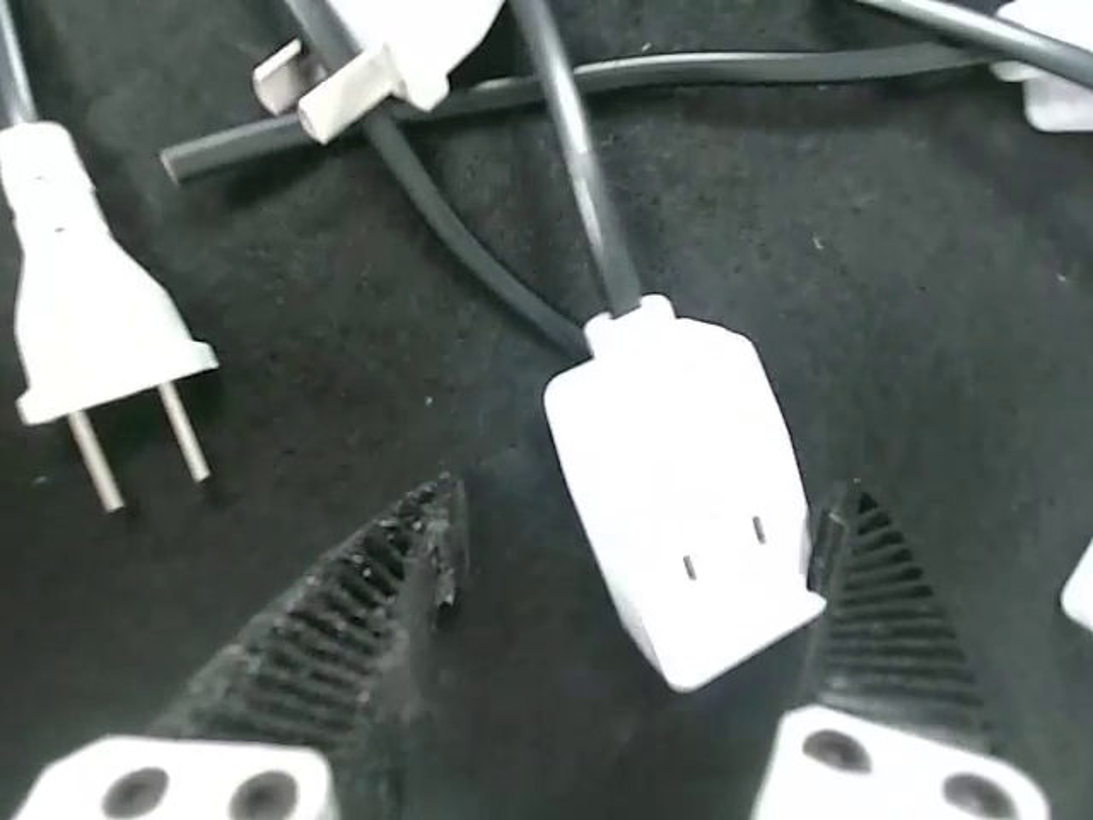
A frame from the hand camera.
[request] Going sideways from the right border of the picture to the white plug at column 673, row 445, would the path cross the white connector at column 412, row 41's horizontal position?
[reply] no
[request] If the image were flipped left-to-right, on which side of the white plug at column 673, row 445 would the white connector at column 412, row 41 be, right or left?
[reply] right
